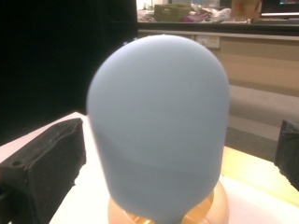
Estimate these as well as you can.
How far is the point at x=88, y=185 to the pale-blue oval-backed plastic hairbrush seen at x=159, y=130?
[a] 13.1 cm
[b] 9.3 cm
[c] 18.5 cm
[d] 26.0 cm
d

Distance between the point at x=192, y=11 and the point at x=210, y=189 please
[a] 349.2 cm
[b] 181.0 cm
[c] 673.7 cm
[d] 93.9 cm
b

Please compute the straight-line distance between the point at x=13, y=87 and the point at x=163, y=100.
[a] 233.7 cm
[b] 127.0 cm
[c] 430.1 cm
b

